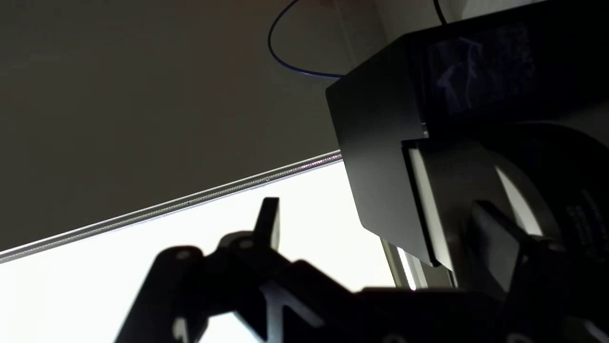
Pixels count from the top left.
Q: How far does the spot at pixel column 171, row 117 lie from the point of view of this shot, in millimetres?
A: It's 842mm away.
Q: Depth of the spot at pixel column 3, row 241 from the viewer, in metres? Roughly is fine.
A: It's about 0.79m away.
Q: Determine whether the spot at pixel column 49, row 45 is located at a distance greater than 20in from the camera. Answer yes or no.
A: yes
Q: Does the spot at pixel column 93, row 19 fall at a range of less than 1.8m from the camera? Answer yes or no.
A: yes
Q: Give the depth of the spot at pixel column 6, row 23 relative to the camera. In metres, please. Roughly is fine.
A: I'd estimate 0.81m.
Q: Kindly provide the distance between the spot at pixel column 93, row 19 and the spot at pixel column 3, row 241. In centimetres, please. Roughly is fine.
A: Estimated: 55cm.
